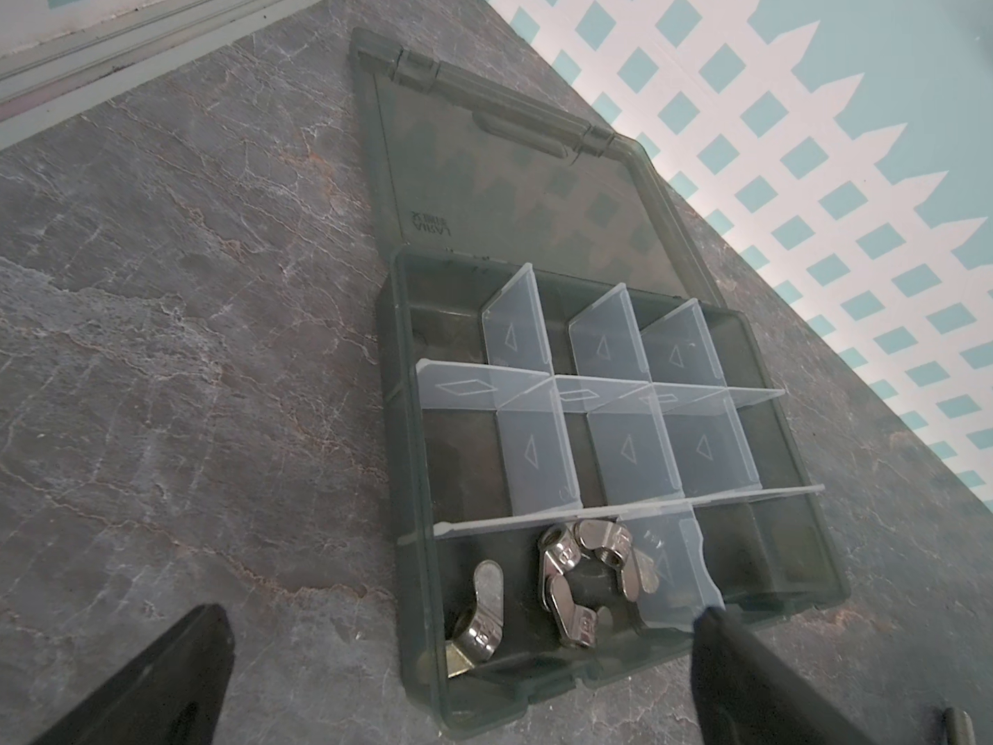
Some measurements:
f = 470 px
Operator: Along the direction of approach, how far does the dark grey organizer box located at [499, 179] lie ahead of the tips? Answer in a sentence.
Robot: The gripper's remaining advance to be level with the dark grey organizer box located at [499, 179] is 32.8 centimeters.
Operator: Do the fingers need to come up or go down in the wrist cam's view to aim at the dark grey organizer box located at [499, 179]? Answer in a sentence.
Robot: Seen from the hand camera, aiming at the dark grey organizer box located at [499, 179] calls for a shift up.
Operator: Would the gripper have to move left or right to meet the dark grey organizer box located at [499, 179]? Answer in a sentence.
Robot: From the hand's current position, the dark grey organizer box located at [499, 179] is to the right.
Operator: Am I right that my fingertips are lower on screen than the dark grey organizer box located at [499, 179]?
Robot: Yes.
